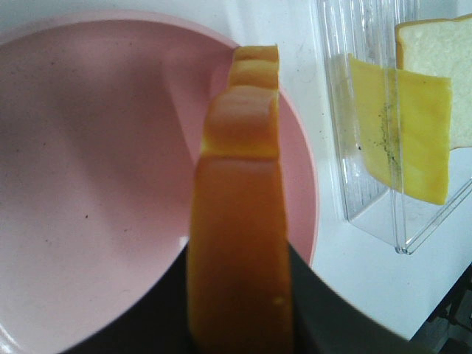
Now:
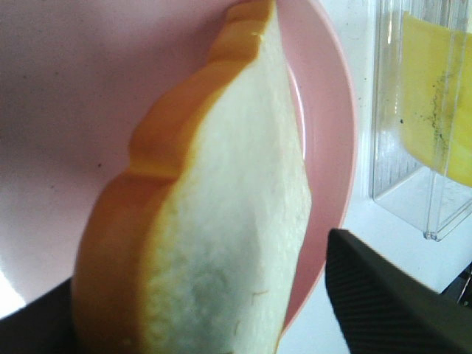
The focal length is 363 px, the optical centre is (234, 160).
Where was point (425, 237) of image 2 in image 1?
[397, 251]
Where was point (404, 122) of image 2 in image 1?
[362, 148]
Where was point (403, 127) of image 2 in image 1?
[362, 153]
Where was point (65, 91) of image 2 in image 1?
[52, 157]
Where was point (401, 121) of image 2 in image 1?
[359, 148]
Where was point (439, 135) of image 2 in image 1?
[392, 157]
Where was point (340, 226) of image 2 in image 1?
[313, 251]
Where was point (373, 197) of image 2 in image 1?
[348, 218]
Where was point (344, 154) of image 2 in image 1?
[307, 183]
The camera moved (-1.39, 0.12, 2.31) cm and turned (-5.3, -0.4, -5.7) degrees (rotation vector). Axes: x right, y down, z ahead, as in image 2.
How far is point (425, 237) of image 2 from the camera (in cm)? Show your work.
Same point in image 1: (397, 251)
Lens distortion: small
Corrected for the turn = (397, 251) rotated by (5.3, 0.4, 5.7) degrees = (389, 232)
Disparity in x = 389 - 425 = -36 px
Pixels from centre = 389 - 234 = 155 px
Depth = (focal length * move right - pixels from centre * move ahead) / disparity = (363 * (-1.39) - 155 * 2.31) / (-36) = (-504.57 - 358.05) / (-36) = -862.62 / (-36) = 24.0 cm
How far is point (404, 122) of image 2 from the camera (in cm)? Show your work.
Same point in image 1: (362, 148)
Lens distortion: small
Corrected for the turn = (362, 148) rotated by (5.3, 0.4, 5.7) degrees = (368, 127)
Disparity in x = 368 - 404 = -36 px
Pixels from centre = 368 - 234 = 134 px
Depth = (focal length * move right - pixels from centre * move ahead) / disparity = (363 * (-1.39) - 134 * 2.31) / (-36) = (-504.57 - 309.54) / (-36) = -814.11 / (-36) = 22.6 cm
